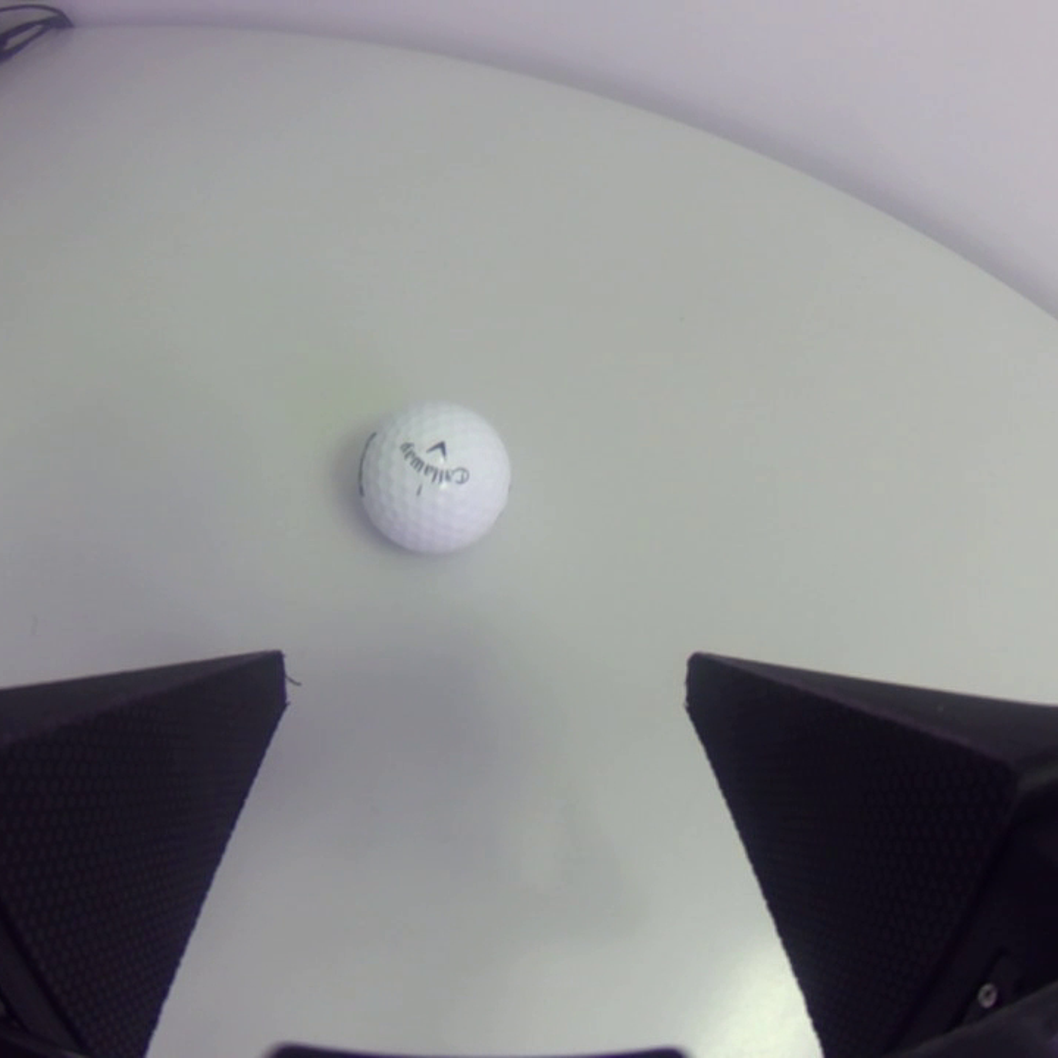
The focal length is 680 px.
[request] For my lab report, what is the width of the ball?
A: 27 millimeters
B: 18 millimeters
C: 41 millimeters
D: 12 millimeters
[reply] C: 41 millimeters
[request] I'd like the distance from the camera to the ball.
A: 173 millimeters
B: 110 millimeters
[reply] A: 173 millimeters
